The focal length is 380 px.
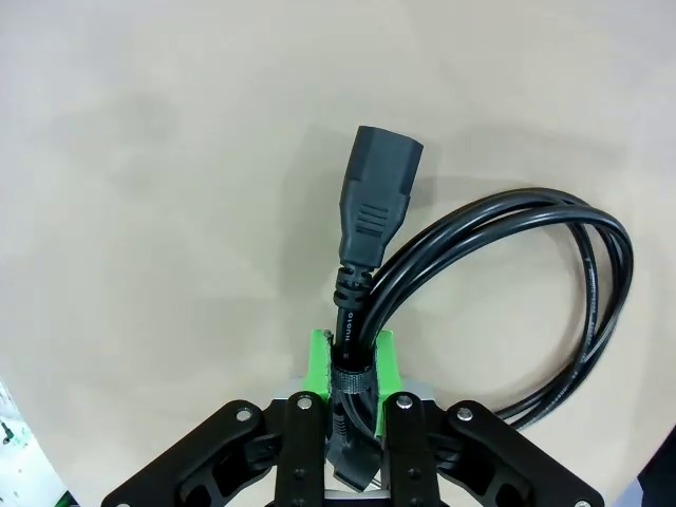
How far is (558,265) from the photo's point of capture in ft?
0.538

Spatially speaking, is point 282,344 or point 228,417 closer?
point 228,417

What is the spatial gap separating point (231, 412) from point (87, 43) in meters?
0.172

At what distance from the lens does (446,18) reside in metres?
0.124

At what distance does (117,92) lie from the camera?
0.140 metres

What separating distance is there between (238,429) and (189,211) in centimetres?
10.5

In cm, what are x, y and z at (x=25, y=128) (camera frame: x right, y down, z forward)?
(-16.9, -7.3, 14.6)

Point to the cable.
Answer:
(528, 207)

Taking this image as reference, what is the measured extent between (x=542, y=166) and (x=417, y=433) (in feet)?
0.403

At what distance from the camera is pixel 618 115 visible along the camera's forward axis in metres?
0.132

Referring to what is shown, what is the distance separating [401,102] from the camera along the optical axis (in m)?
0.140

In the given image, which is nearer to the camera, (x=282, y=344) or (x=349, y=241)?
(x=349, y=241)

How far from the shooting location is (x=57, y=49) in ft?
0.425

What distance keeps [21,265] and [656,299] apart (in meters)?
0.387

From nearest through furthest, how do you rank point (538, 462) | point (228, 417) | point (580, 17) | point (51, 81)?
point (538, 462)
point (228, 417)
point (580, 17)
point (51, 81)

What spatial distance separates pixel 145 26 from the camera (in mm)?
128

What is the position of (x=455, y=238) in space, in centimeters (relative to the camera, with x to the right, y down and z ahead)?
(4.0, -0.9, 12.9)

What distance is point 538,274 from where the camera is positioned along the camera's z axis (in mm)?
166
